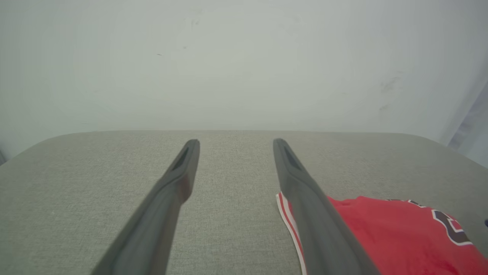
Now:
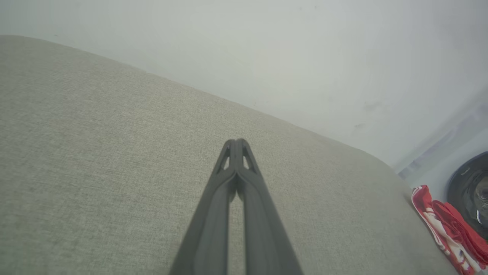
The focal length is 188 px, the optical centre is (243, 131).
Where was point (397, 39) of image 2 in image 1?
[386, 14]
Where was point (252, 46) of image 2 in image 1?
[247, 74]
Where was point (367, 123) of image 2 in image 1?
[392, 103]
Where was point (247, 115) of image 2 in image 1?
[261, 140]
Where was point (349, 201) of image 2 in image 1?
[391, 197]
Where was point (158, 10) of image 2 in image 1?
[159, 75]
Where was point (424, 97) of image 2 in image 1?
[441, 56]
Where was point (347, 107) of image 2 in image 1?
[362, 95]
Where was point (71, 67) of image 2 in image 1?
[101, 150]
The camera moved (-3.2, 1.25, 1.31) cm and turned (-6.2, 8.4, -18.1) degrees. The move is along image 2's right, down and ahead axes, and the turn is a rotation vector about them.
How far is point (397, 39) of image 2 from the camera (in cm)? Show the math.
Same point in image 1: (386, 14)
Lens distortion: too large to triangulate
Estimated depth ≈ 61.4 cm
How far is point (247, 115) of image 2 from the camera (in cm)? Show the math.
Same point in image 1: (261, 140)
Lens distortion: small
With the camera's turn undone = (261, 140) rotated by (6.2, -8.4, 18.1) degrees = (233, 121)
Parallax in x = 233 - 247 = -14 px
Pixels from centre = 233 - 243 = -10 px
Depth = (focal length × move right - pixels from centre × move ahead) / parallax = (188 × (-3.2) - (-10) × 1.31) / (-14) = (-601.6 - (-13.1)) / (-14) = -588.5 / (-14) = 42.0 cm
